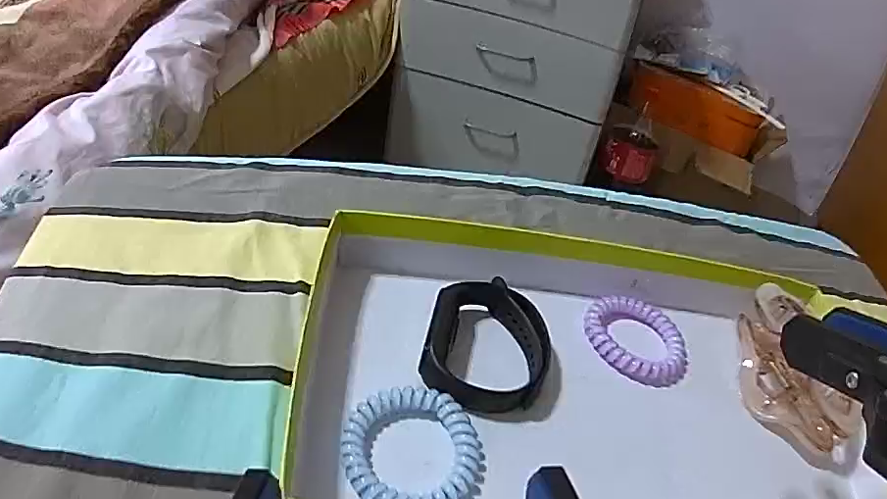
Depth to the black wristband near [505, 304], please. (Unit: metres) Close to 0.273 metres.
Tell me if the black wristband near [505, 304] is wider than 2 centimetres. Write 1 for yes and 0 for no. 1
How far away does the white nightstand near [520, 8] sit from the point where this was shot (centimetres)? Close to 86.3 centimetres.
